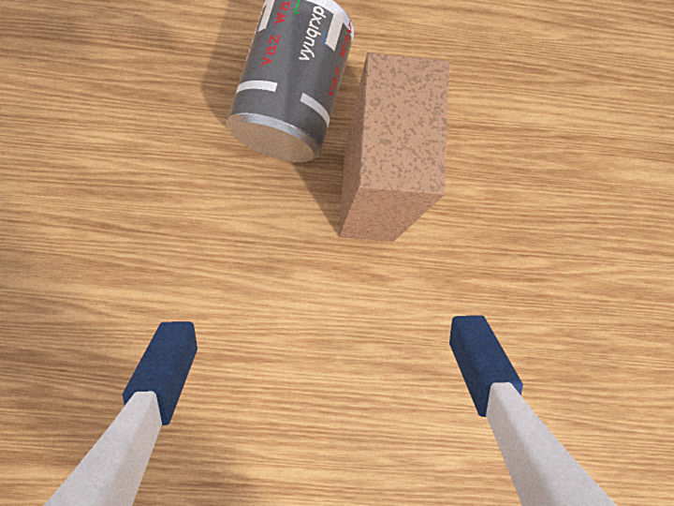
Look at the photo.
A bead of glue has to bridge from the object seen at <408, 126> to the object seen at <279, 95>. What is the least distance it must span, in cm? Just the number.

1.7

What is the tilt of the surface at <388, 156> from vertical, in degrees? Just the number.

90

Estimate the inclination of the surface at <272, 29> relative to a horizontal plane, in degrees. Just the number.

30

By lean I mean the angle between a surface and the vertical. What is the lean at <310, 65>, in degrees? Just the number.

66

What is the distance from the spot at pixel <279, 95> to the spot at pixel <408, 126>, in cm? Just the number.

11.8

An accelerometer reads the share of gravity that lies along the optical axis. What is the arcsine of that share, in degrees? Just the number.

81

